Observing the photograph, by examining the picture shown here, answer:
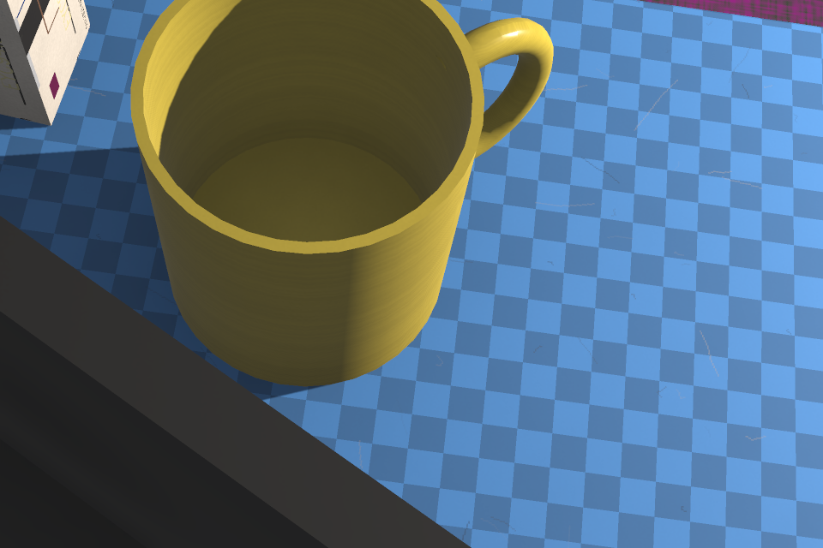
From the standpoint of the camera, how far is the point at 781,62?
440 mm

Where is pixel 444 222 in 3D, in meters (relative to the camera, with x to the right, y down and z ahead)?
(0.008, -0.013, 0.316)

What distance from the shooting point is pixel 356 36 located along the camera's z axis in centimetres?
35.3

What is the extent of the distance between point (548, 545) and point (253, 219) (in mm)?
133

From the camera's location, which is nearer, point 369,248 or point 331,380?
point 369,248

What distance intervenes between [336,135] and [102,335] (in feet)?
0.696

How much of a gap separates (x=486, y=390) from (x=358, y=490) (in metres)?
0.191

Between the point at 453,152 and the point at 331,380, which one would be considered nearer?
the point at 453,152

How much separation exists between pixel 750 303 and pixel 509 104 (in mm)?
101

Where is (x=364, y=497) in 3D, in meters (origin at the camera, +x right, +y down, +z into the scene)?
(-0.007, 0.034, 0.194)

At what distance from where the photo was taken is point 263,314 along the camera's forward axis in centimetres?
32.9

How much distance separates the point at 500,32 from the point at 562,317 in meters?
0.101

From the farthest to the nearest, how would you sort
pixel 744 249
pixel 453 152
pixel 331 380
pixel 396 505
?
pixel 744 249 → pixel 331 380 → pixel 453 152 → pixel 396 505

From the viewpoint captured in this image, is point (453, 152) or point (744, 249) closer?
point (453, 152)

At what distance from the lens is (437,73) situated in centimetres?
33.9

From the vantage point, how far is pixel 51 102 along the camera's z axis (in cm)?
40.0

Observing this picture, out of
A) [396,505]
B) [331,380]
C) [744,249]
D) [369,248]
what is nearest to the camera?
[396,505]

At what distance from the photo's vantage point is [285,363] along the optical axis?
1.184 ft

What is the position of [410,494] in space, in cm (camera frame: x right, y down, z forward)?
(0.0, 6.4, 36.8)

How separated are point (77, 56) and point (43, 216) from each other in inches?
2.29

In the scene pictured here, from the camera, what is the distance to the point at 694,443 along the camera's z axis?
1.251 ft

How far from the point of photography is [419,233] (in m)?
0.305

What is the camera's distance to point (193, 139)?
370 mm
